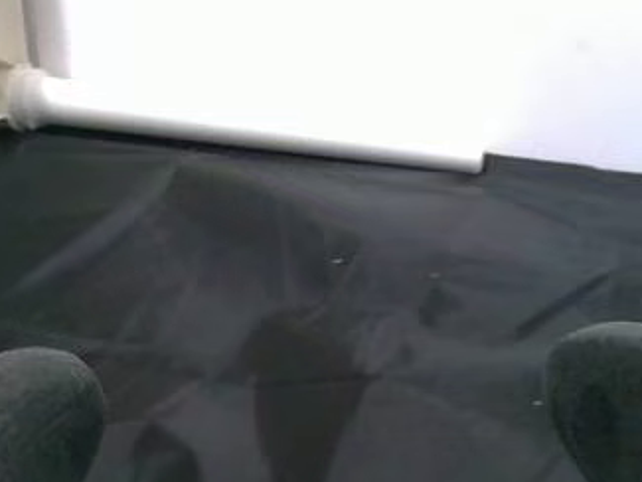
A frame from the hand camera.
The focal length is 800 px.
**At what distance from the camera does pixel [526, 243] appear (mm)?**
The camera is 489 mm from pixel [526, 243].

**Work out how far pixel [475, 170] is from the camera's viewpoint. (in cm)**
Depth: 58.1 cm.

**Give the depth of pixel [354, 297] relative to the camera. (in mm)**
Roughly 421 mm.

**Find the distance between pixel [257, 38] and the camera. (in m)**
The depth is 0.614 m.

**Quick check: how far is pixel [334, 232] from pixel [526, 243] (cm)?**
11.5 cm

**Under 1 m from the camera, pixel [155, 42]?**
Yep

